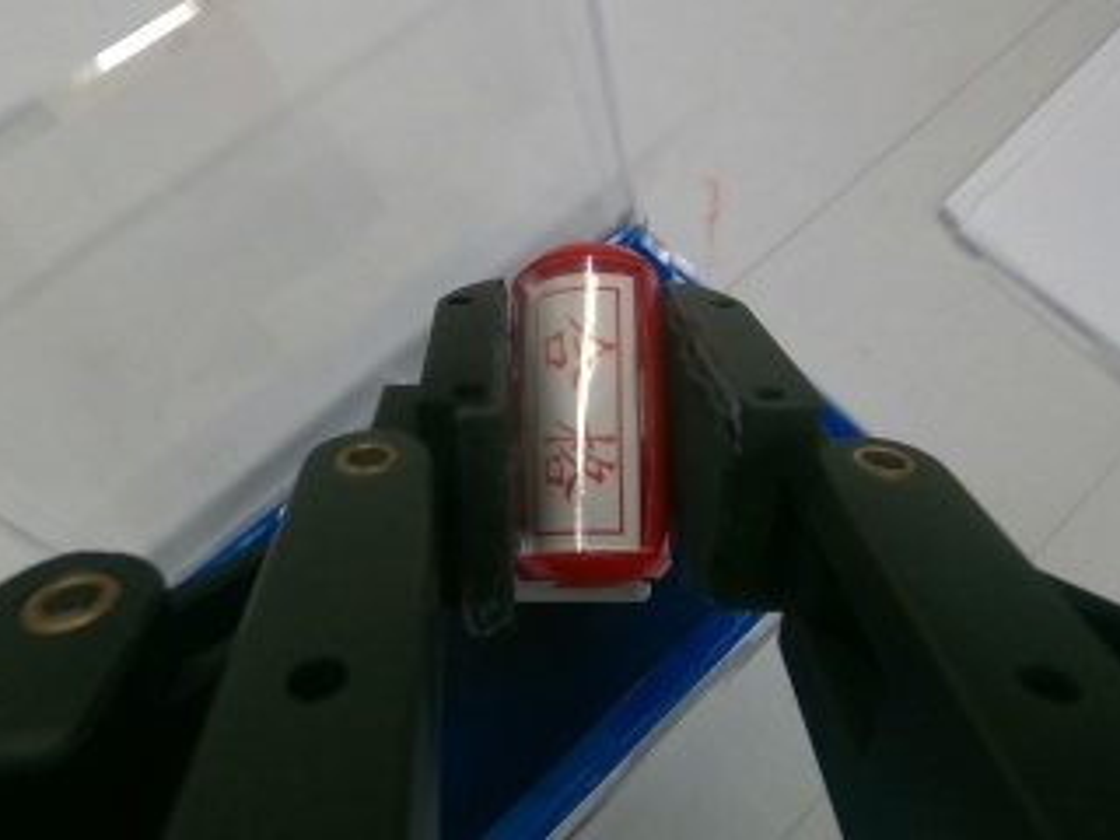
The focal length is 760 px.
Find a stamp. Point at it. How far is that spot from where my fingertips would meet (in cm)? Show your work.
Where the fingertips would meet: at (565, 387), depth ~ 10.8 cm
Stamp: at (586, 421), depth ~ 10.4 cm
Forward = object depth - fingertip depth = 10.4 - 10.8 = -0.4 cm
Right of the fingertips ~ 0.3 cm
Down from the fingertips ~ 0.5 cm
Distance = sqrt(forward**2 + right**2 + down**2) = sqrt((-0.4)**2 + 0.3**2 + 0.5**2) = 0.7 cm
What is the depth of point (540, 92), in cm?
21.1
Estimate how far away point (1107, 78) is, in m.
0.210
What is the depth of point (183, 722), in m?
0.065
